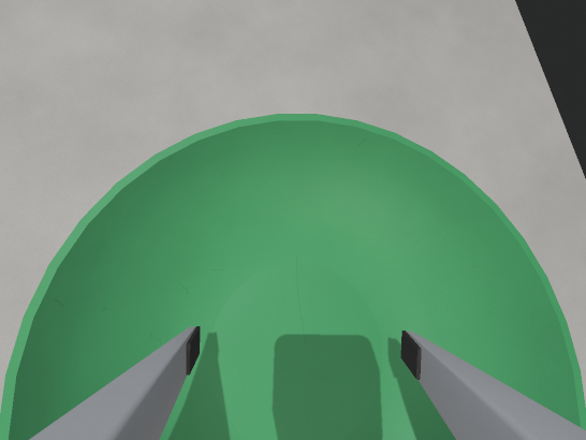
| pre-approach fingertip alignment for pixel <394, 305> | Right by 0.05 m; up by 0.00 m. |
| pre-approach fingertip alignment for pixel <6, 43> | Left by 0.15 m; up by 0.13 m. |
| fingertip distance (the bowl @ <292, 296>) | 0.03 m. |
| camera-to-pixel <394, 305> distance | 0.16 m. |
